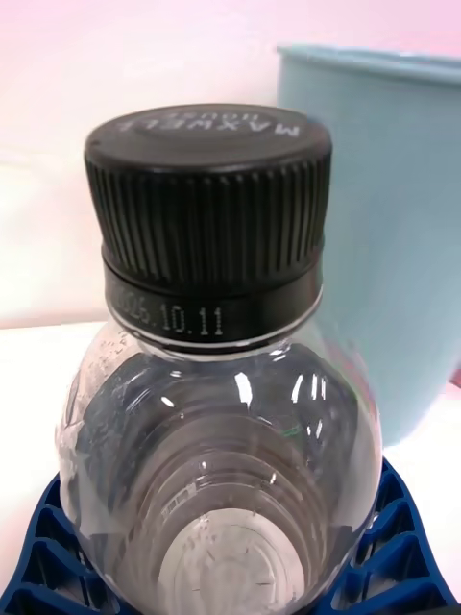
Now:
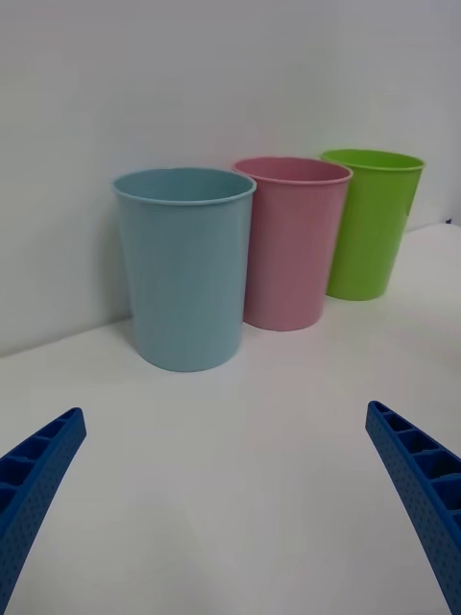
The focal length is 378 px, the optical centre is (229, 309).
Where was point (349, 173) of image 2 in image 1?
out of view
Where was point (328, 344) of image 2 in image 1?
out of view
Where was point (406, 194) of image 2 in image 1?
out of view
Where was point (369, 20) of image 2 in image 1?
out of view
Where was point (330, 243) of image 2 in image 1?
out of view
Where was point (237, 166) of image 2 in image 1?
out of view
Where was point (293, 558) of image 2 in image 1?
out of view
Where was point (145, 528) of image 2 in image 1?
out of view
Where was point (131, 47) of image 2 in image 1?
out of view
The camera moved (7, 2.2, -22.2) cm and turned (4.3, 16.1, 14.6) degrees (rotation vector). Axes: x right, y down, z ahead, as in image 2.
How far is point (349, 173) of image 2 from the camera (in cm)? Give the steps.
In image 1: out of view, so can't triangulate
Depth: about 51.0 cm
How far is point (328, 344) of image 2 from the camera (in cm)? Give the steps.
In image 1: out of view, so can't triangulate
Depth: about 54.6 cm
